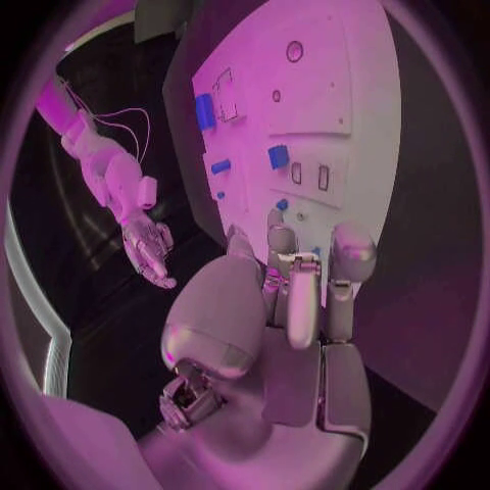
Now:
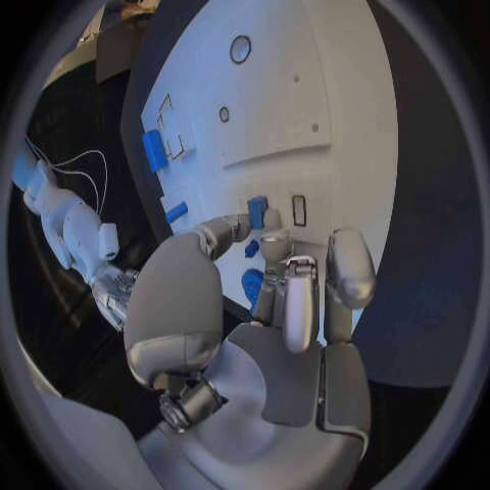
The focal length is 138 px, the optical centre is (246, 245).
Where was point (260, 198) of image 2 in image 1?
[295, 163]
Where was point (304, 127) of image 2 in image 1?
[333, 118]
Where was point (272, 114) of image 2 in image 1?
[312, 105]
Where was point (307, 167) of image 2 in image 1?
[332, 148]
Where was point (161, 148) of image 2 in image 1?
[212, 111]
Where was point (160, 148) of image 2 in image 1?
[211, 111]
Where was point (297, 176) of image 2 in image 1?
[325, 152]
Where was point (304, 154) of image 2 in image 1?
[331, 138]
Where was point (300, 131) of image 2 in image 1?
[330, 121]
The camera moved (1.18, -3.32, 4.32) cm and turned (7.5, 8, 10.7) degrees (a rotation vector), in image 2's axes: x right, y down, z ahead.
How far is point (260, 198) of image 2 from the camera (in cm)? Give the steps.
Match in image 1: (295, 163)
Lens distortion: too large to triangulate
Estimated depth ~ 12.9 cm
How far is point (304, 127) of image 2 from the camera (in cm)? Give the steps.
Match in image 1: (333, 118)
Lens distortion: too large to triangulate
Estimated depth ~ 7.8 cm
